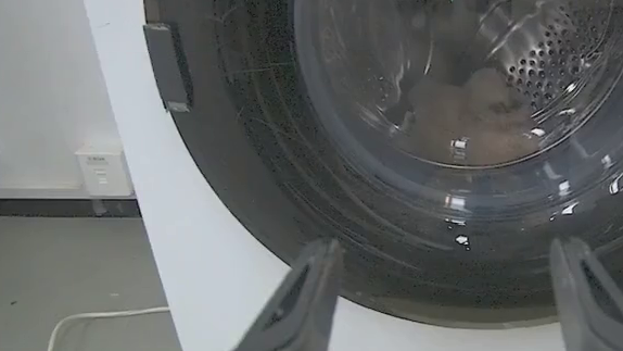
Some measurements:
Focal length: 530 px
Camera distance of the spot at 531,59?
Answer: Approximately 42.8 cm.
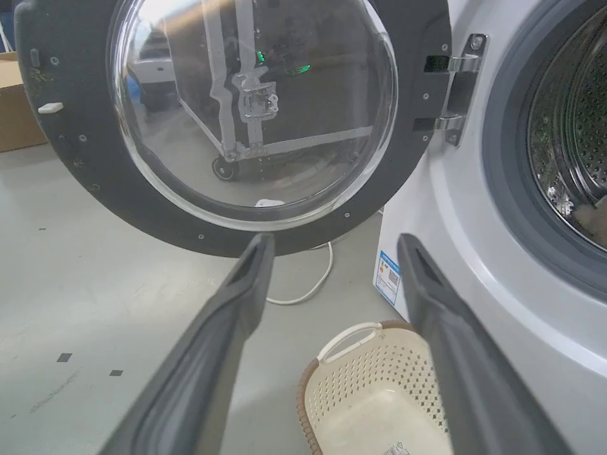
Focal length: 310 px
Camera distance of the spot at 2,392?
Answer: Approximately 57.5 cm.
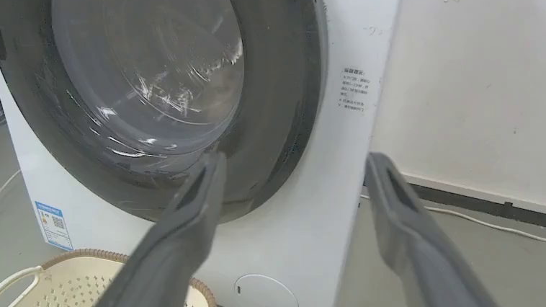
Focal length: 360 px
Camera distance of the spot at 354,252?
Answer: Approximately 82.1 cm.
